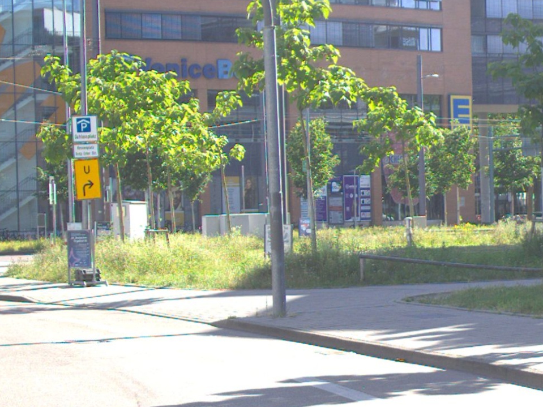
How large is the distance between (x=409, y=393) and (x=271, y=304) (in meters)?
15.0

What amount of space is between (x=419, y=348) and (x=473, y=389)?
442 cm

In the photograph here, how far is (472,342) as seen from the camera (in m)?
21.5

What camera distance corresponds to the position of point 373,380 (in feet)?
60.3

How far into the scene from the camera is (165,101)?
186 feet

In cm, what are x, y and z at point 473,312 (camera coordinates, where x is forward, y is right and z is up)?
(2622, 274, -147)

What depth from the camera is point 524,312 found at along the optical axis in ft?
84.1

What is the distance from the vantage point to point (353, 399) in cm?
1640

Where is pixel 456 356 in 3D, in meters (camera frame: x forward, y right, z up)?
(20.18, 1.93, -1.59)

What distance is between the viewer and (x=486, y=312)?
25972mm

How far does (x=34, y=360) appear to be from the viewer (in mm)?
21686

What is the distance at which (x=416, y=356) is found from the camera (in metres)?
20.8

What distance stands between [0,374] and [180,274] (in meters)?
23.5

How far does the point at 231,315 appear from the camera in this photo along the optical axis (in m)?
30.3

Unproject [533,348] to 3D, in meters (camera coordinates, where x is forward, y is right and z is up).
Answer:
(20.04, 2.71, -1.50)

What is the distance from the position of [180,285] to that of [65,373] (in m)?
20.3
